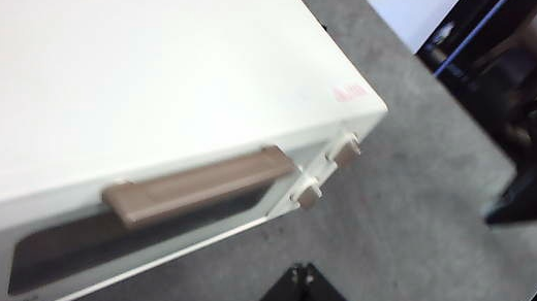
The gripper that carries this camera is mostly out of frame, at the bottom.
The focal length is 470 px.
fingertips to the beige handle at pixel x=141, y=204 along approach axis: 5 in
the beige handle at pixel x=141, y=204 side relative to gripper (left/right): Left
